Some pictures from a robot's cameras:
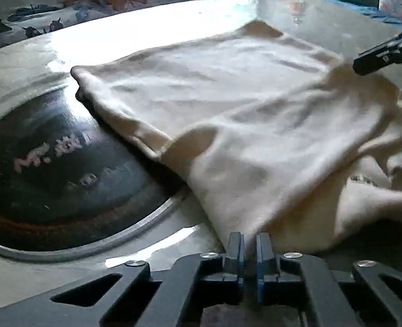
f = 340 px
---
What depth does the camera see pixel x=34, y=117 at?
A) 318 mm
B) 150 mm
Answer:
A
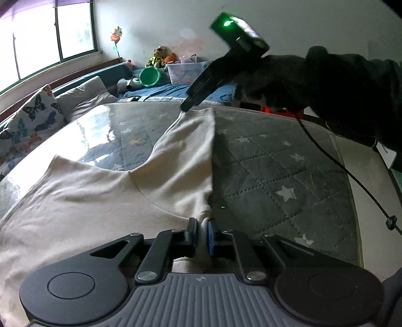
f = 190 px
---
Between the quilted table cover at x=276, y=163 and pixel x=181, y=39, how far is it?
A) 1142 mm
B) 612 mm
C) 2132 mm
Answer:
C
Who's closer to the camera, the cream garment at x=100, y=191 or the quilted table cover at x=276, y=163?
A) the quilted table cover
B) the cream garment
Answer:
B
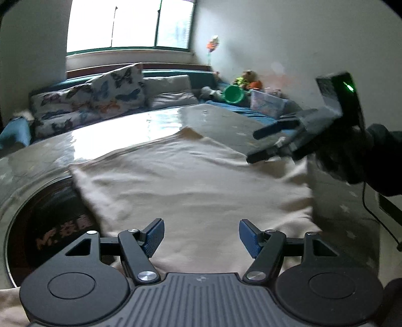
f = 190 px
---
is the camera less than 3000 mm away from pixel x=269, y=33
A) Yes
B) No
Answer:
A
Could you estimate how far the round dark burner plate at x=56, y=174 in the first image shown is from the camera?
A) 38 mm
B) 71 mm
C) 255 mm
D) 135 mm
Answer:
C
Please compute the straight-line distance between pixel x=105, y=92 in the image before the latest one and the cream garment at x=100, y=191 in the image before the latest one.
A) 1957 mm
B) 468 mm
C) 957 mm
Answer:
A
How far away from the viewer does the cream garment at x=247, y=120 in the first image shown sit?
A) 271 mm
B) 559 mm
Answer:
A
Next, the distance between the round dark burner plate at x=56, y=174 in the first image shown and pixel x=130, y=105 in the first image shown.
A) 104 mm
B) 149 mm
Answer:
A
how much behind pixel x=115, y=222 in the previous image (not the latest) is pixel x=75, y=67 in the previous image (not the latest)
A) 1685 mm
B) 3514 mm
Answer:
A
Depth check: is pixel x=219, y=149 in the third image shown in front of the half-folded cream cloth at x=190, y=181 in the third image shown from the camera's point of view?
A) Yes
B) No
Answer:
B
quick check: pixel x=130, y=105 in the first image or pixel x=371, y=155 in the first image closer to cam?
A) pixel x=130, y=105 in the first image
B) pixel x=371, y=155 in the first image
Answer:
B
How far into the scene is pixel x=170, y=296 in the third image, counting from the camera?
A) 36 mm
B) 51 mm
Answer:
B
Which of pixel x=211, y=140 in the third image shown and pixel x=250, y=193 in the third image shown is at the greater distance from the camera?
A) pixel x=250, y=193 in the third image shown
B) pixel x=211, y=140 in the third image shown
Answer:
B
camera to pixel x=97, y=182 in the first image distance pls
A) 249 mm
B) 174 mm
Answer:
A
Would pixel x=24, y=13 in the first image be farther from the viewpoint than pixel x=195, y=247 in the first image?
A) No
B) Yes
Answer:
B
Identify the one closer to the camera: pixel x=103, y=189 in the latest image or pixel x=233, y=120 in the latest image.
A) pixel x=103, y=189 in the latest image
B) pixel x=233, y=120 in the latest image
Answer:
A
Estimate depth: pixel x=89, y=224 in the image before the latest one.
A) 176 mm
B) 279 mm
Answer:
A
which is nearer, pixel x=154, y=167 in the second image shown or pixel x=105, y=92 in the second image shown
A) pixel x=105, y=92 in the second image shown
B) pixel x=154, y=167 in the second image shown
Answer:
B
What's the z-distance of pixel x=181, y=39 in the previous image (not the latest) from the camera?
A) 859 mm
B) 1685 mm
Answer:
B
